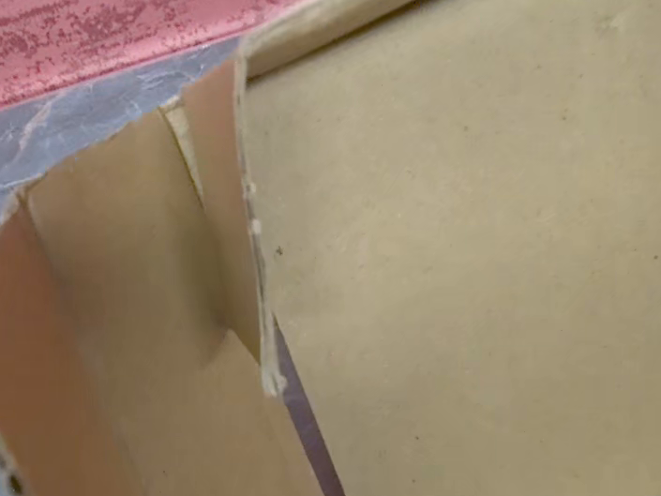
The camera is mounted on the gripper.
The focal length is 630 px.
Along the camera's viewing axis, the point at (578,252) is 0.161 metres out.
The distance of the point at (571,413) from the point at (550,154) is about 0.058 metres.
The point at (571,413) is at a depth of 0.169 metres.
In camera coordinates, the point at (550,154) has a depth of 0.154 metres.
From where the picture was taken, the point at (488,338) is about 0.155 metres away.
